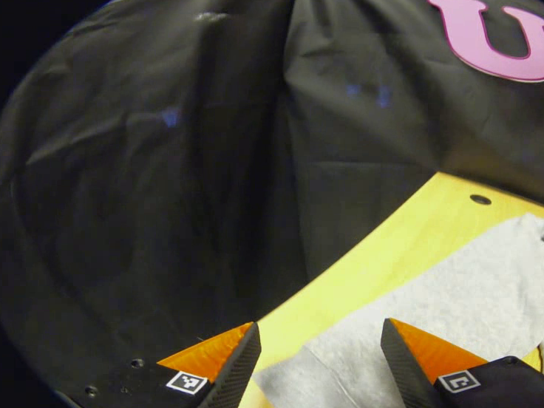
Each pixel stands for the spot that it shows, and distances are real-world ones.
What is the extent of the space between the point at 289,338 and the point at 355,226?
583 mm

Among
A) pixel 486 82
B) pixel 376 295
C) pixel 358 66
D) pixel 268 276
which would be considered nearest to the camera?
pixel 376 295

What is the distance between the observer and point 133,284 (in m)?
0.382

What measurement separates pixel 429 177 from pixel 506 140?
26.0 centimetres

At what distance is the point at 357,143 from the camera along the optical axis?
1.943ft

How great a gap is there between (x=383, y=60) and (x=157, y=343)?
97.5 centimetres

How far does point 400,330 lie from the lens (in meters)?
0.101

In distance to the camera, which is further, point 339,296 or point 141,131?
point 141,131

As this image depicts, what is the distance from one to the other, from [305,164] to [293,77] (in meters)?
0.299

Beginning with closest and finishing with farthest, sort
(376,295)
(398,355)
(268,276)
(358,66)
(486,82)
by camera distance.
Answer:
(398,355), (376,295), (486,82), (358,66), (268,276)

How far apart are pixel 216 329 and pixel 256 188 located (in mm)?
459

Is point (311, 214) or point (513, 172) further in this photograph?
point (311, 214)

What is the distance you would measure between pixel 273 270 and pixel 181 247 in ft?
1.170

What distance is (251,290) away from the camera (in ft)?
2.194

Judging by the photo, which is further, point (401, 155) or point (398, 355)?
point (401, 155)

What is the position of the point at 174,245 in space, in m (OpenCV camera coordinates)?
(-0.205, 0.091, 0.452)

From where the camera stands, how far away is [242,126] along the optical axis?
528mm

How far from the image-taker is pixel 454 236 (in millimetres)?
275

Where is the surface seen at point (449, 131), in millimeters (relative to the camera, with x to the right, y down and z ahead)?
(442, -231, 463)

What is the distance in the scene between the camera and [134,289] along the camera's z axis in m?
0.385

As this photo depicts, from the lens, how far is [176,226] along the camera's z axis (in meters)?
0.450

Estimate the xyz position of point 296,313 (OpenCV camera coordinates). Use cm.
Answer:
(2.0, 11.7, 20.1)

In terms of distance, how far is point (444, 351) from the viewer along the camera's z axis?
0.226ft
